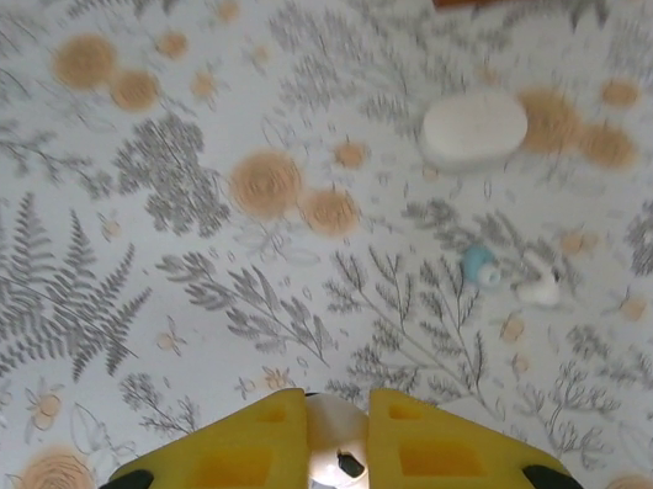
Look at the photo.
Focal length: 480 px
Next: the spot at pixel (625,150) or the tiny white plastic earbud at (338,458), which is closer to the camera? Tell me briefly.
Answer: That's the tiny white plastic earbud at (338,458).
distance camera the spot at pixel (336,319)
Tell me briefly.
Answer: It's about 26.5 centimetres away.
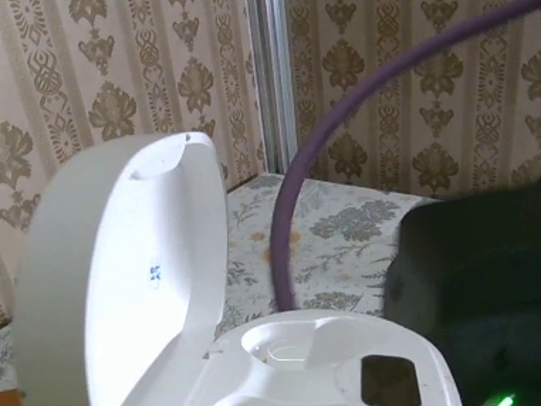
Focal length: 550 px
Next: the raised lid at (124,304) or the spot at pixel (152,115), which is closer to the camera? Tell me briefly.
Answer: That's the raised lid at (124,304).
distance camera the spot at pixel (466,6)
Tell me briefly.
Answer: It's about 67.5 centimetres away.
